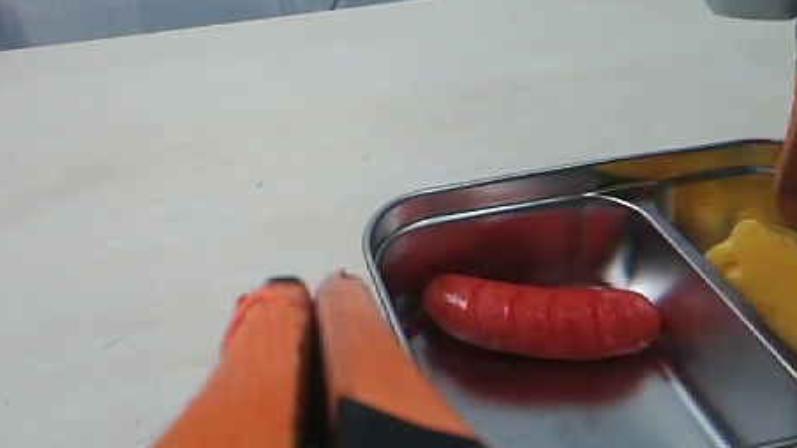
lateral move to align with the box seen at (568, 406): 10.3 cm to the right.
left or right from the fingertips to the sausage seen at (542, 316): Right.
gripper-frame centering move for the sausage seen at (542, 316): 9.5 cm to the right, 12.8 cm down.
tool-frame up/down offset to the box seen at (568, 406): 15.6 cm down.
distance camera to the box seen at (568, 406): 34.2 cm.
